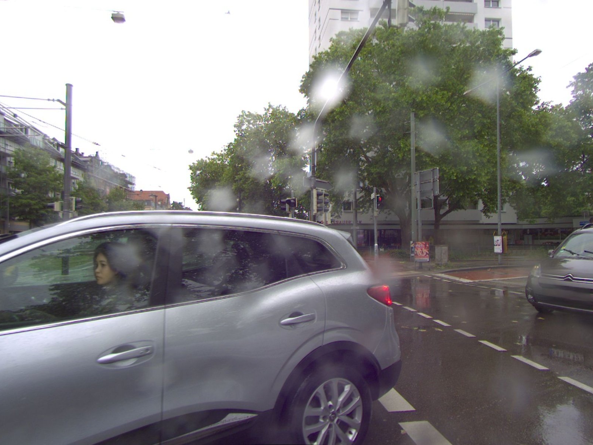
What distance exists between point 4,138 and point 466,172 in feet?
187

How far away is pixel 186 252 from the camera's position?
2.05 metres

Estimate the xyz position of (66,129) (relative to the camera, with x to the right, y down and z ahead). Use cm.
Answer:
(-990, -383, 1533)

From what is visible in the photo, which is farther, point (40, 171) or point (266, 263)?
point (40, 171)

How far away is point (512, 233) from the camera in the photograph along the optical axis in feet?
169

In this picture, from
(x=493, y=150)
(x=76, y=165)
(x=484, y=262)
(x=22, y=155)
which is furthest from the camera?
(x=76, y=165)

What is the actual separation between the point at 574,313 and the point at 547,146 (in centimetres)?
3709

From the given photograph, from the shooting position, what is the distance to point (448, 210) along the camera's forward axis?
5012 centimetres

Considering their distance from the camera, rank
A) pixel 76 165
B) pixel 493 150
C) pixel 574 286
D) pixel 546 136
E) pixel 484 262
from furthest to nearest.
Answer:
pixel 76 165 > pixel 546 136 > pixel 493 150 > pixel 484 262 > pixel 574 286

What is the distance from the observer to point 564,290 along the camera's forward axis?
6.52 m

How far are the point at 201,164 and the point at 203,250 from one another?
231 ft

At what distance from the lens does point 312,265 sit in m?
2.44

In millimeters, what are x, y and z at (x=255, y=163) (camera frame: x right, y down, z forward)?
(-6333, -8565, 55200)

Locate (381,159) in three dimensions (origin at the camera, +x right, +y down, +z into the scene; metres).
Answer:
(6.77, -4.85, 29.58)

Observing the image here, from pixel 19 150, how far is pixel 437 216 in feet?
175

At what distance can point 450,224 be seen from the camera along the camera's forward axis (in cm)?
4852

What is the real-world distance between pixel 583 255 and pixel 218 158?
6968 cm

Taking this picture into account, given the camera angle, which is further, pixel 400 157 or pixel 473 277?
pixel 400 157

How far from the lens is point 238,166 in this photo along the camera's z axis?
57.5 m

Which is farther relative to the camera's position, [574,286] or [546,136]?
[546,136]

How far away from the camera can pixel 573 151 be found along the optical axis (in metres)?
45.8

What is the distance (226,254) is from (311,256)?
0.61 metres

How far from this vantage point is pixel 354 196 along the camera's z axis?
41.6 metres
